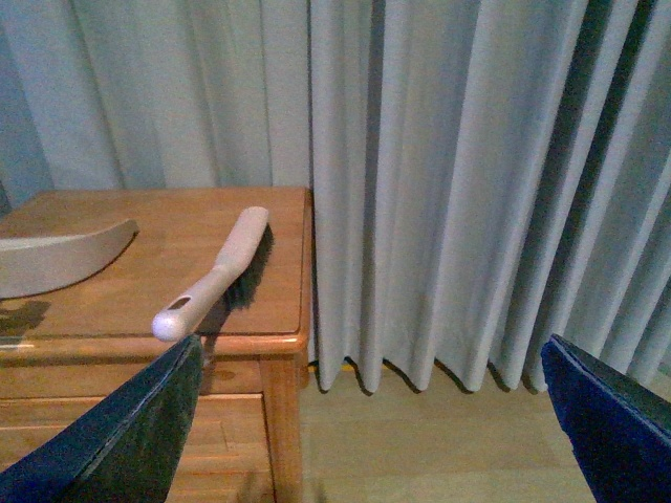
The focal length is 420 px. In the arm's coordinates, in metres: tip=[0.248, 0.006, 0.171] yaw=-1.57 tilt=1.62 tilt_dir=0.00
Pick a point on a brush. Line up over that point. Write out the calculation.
Brush: pixel (215, 275)
Going straight down, the gripper lands: below the image
Offset right in the image: about -0.124 m
Offset up in the image: about 0.256 m
Image right, in the arm's axes = (cos(yaw), sin(yaw)) = (cos(-1.57), sin(-1.57)) = (0.001, -1.000)
Image up, in the arm's axes = (-sin(yaw), cos(yaw)) = (1.000, 0.001)
Move = offset right * image right + offset up * image up = -0.124 * (0.001, -1.000) + 0.256 * (1.000, 0.001) = (0.256, 0.124) m
Goal = tip + move = (0.248, 0.006) + (0.256, 0.124) = (0.504, 0.130) m
Length of the move = sqrt(0.256^2 + 0.124^2) = 0.284 m
Lined up before moving (within 0.02 m)? 0.284 >= 0.02, so no
